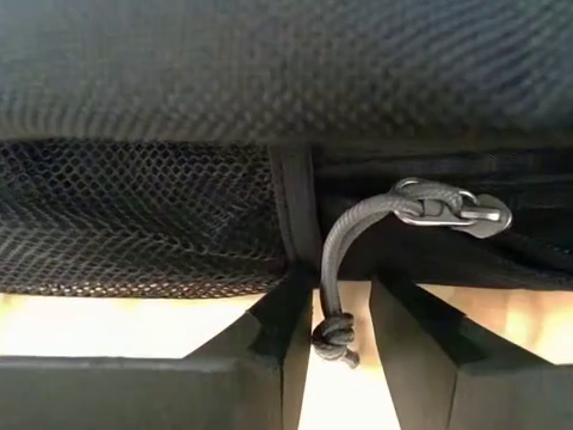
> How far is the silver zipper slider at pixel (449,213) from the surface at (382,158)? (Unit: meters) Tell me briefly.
Around 0.020 meters, point to point.
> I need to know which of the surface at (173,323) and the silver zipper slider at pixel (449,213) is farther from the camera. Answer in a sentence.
It's the surface at (173,323).
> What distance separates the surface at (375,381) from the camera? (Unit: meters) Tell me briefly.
Somewhere near 0.108 meters.
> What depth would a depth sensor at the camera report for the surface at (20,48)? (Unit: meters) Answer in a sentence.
The surface at (20,48) sits about 0.065 meters away.
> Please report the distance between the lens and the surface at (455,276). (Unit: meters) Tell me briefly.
Close to 0.097 meters.
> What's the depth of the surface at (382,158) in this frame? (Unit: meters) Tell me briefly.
Approximately 0.090 meters.
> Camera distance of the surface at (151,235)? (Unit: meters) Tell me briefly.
Approximately 0.100 meters.
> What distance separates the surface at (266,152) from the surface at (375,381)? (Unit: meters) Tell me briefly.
Best guess: 0.071 meters.
